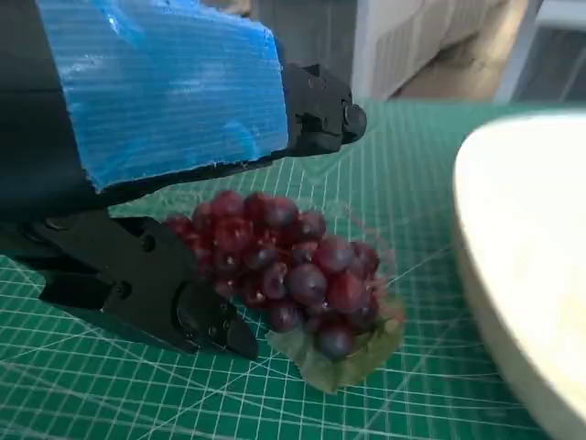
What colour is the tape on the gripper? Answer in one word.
Blue

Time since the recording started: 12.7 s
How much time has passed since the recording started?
12.7 seconds

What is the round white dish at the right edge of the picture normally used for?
It is normally used for holding or serving food.

Depth order question: does the spot at (548, 213) come after the spot at (197, 223) going away from the camera?
yes

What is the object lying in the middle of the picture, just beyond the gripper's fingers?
It is a bunch of dark red grapes.

